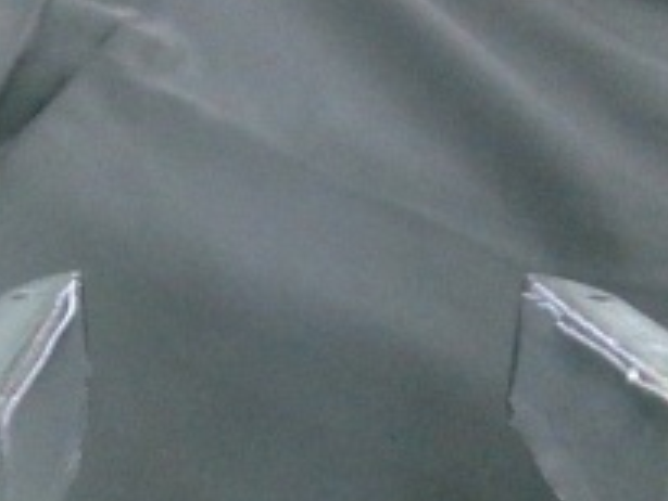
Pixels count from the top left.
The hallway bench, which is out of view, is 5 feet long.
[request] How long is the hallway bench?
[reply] 5 feet
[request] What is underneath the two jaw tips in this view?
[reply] Dark grey, creased fabric
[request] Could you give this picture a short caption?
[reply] Gripper jaws hovering over dark, wrinkled cloth.
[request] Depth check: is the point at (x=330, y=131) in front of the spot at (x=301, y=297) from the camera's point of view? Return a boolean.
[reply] false
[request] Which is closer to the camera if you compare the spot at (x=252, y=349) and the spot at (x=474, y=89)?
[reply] the spot at (x=252, y=349)
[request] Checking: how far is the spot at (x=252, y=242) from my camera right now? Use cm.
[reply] 16.0 centimetres
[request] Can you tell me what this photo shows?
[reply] It shows a close view of dark greyish fabric with soft folds, with the tips of two gripper jaws at the lower left and right edges.
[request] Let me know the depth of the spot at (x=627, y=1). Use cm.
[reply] 21.6 centimetres
